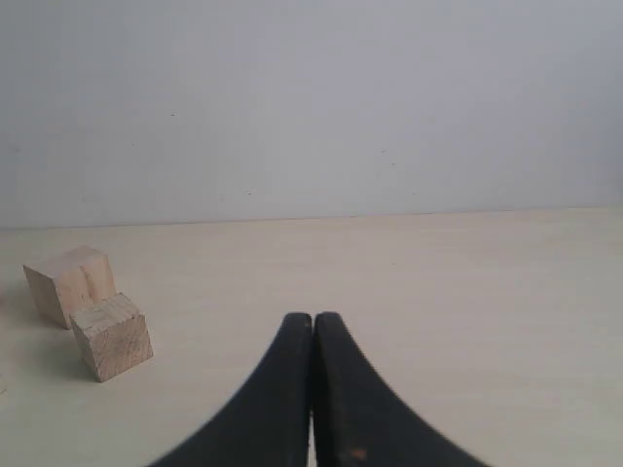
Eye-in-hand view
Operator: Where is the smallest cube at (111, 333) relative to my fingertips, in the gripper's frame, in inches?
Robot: 6.6 left; 6.6 down; 10.0 forward
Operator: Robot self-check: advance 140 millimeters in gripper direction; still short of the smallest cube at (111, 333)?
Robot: Yes.
